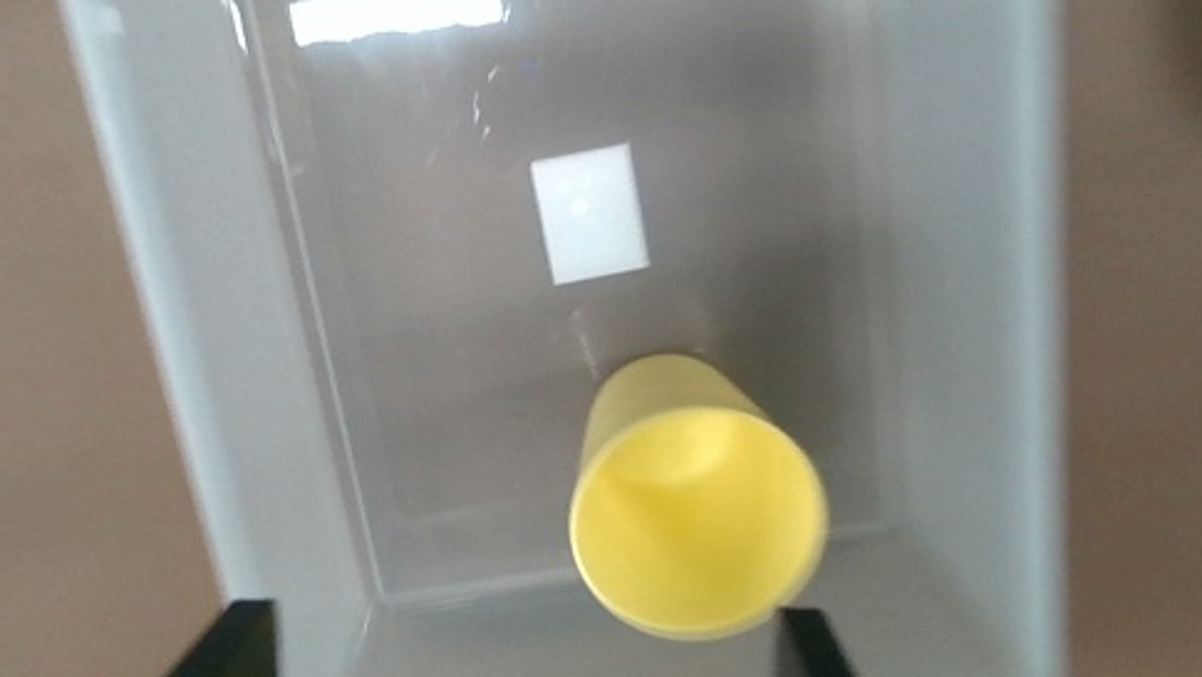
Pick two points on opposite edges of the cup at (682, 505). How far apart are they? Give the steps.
Real span ≈ 7.6 cm
Endpoints: (594, 594), (769, 419)
Apparent span = sqrt((769 - 594)^2 + (594 - 419)^2) = 247 px
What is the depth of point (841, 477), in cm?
38.2
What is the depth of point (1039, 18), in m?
0.251
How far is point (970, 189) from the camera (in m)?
0.294
